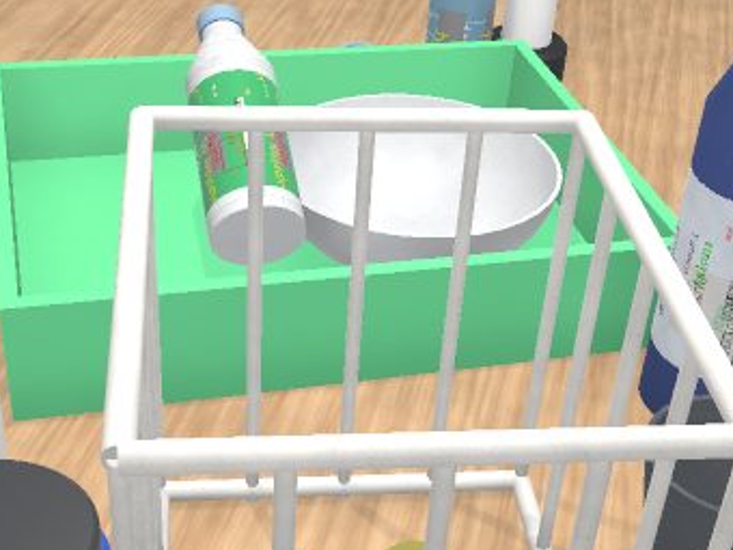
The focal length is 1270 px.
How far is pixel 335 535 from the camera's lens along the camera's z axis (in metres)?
0.64

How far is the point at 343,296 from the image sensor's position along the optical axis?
2.323ft

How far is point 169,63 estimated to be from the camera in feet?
3.02

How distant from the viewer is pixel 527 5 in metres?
1.06

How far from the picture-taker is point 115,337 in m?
0.40

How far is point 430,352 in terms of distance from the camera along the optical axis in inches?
29.41

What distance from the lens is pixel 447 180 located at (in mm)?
910
